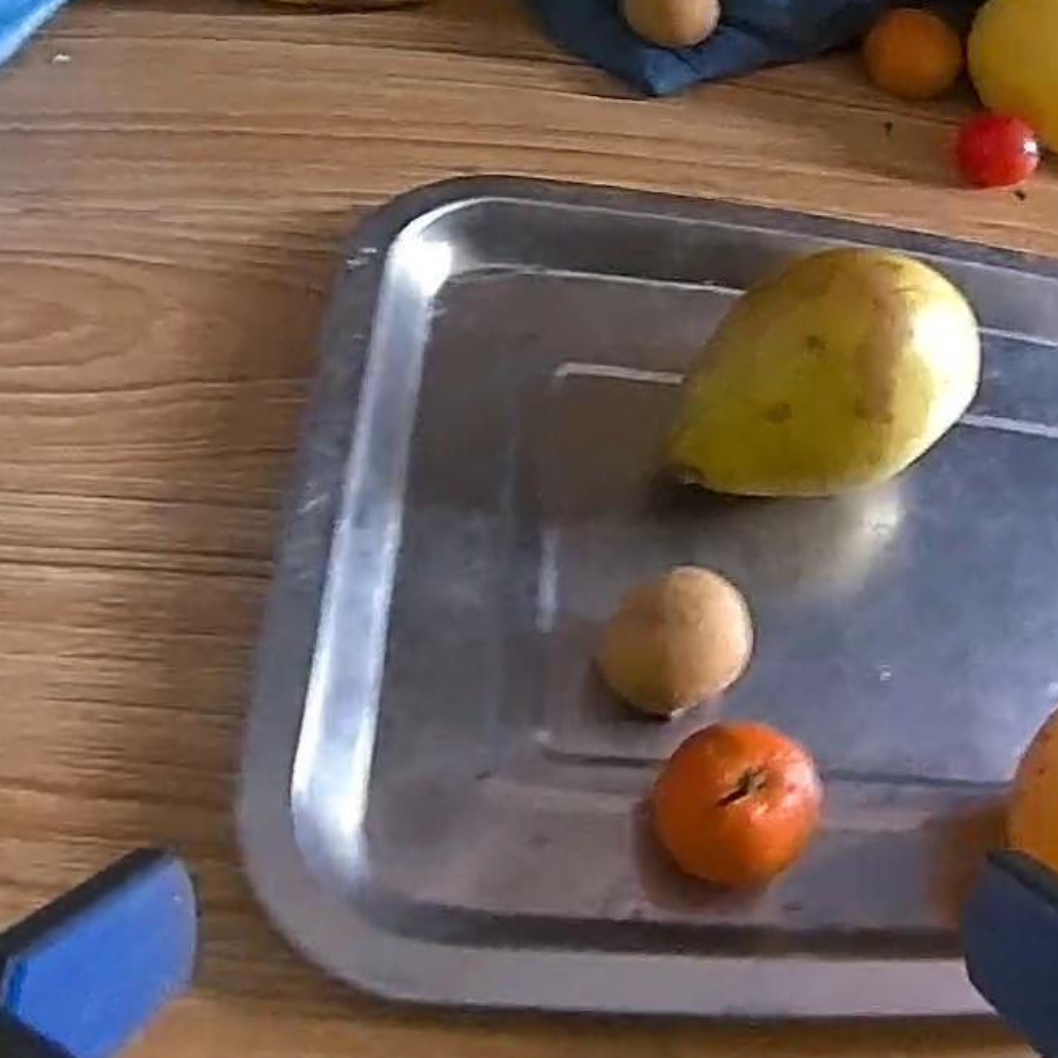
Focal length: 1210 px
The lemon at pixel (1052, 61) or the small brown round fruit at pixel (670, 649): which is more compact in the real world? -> small brown round fruit
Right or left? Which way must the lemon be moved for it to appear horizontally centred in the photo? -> left
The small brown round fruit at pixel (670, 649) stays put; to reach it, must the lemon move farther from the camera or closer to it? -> closer
